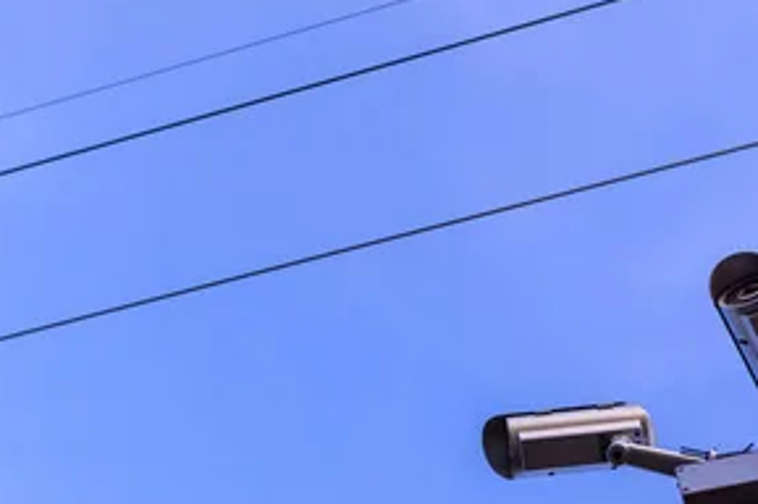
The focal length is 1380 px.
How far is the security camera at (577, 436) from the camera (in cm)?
294.1
